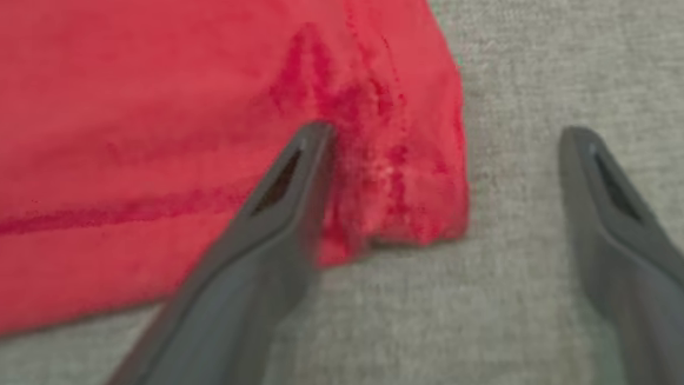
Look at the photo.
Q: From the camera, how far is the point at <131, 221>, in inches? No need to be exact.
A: 4
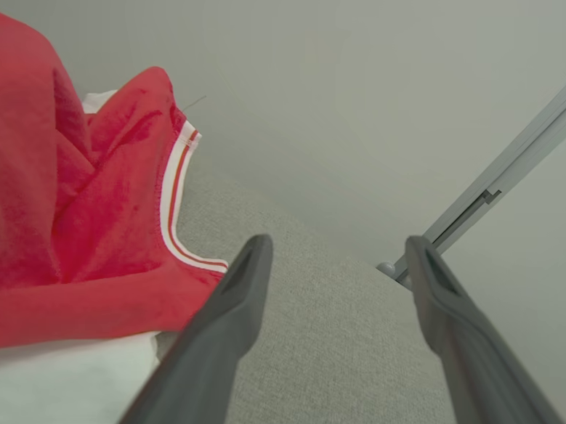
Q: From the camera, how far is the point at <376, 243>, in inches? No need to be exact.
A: 29
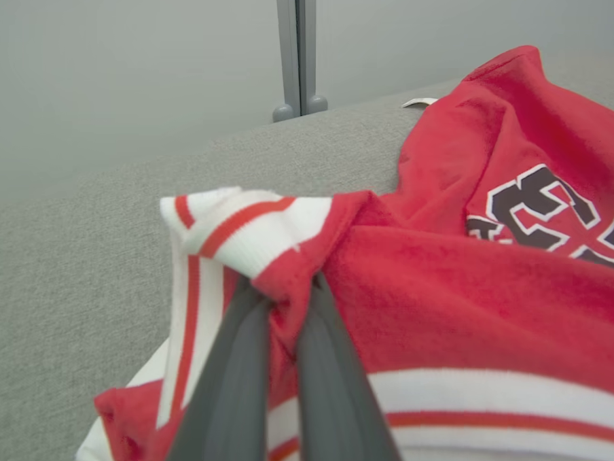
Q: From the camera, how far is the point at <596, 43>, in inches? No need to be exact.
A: 28
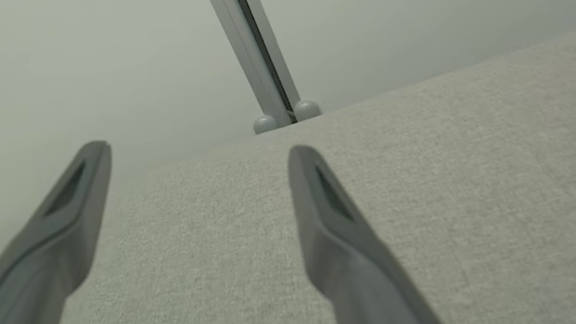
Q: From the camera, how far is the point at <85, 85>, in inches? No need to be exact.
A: 27
